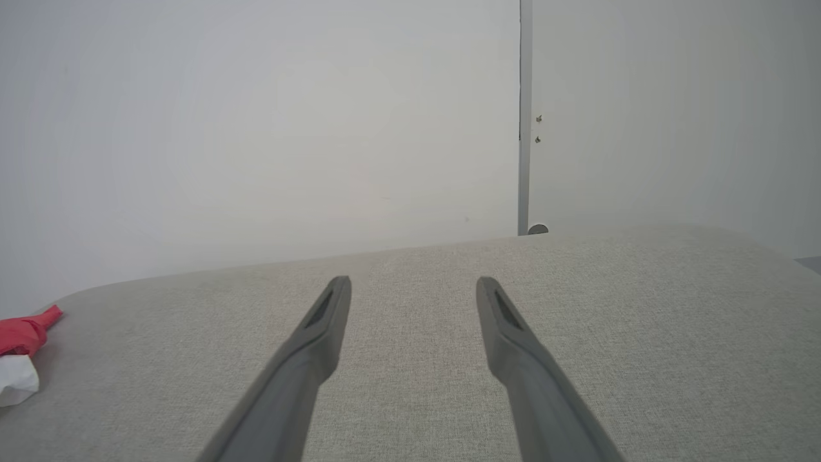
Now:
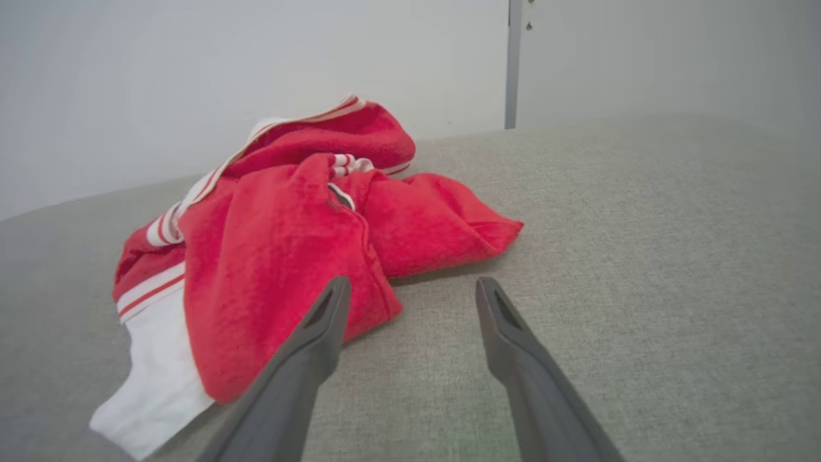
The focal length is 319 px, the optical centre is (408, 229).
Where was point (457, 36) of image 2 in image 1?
[474, 150]
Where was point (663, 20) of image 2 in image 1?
[659, 134]
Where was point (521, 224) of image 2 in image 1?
hidden
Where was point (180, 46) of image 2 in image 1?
[238, 153]
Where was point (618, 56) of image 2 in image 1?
[620, 164]
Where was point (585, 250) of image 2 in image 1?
[591, 384]
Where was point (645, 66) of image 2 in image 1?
[646, 172]
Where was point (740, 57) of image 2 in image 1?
[736, 162]
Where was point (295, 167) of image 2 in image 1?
hidden
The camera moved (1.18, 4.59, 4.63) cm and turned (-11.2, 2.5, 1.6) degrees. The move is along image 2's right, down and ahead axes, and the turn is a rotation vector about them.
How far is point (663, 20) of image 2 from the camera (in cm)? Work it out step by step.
Same point in image 1: (659, 134)
Lens distortion: too large to triangulate
Depth by eye: about 50.0 cm
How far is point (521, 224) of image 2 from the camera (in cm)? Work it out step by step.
Same point in image 1: hidden, so can't triangulate
Depth by eye: about 18.5 cm
